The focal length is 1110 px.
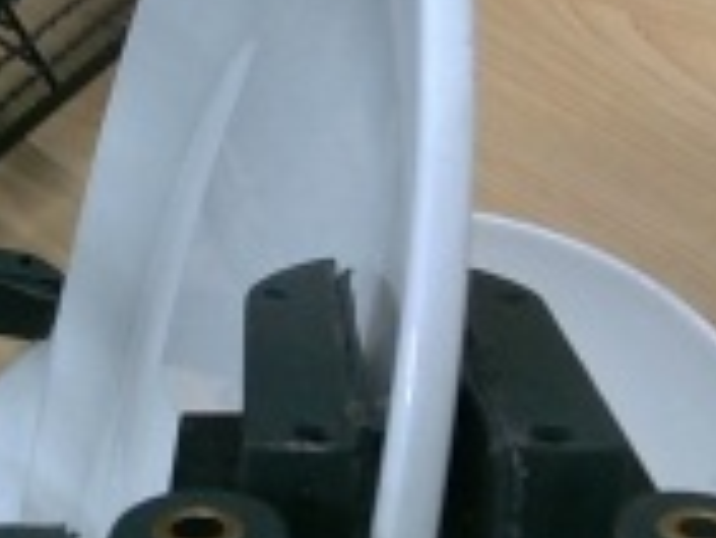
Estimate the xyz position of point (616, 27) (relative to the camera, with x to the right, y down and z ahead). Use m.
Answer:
(0.074, -0.069, 0.322)

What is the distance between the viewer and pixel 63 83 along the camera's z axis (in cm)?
32.7

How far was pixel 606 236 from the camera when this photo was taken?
0.902ft

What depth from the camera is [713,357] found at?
0.217 meters

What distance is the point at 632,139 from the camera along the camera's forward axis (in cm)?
29.3

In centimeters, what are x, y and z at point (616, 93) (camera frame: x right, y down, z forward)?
(7.0, -4.8, 30.5)

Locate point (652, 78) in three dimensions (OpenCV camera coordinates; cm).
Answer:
(7.9, -5.2, 30.5)

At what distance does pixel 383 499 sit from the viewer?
76 millimetres

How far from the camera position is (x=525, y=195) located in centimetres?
29.0

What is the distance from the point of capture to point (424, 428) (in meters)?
0.077

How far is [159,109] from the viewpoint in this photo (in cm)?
21.8

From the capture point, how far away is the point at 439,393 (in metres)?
0.078
